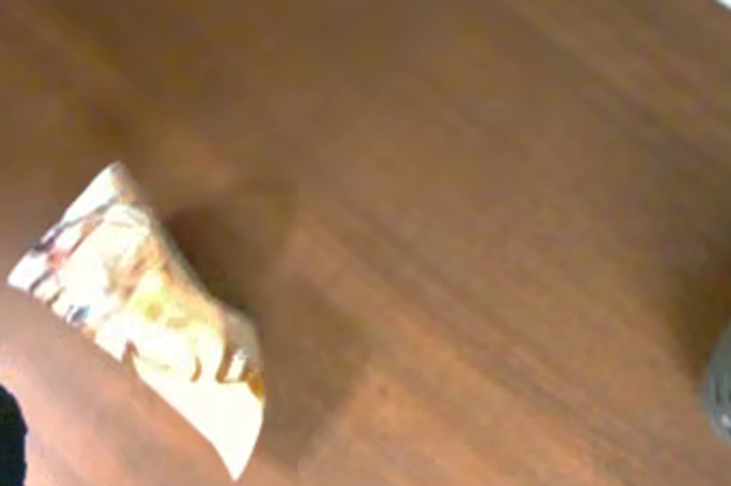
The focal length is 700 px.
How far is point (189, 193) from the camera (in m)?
0.54
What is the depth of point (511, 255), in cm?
56.0
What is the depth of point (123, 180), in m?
0.45
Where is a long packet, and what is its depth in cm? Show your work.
Position in the image: (103, 270)
Edge pixels: (62, 221), (264, 397)
Apparent size = sqrt((264 - 62)^2 + (397 - 221)^2) = 268 px
Physical size ≈ 18.1 cm
Distance from the camera = focal length * physical size / apparent size = 700 * 18.1 / 268 = 47.3 cm
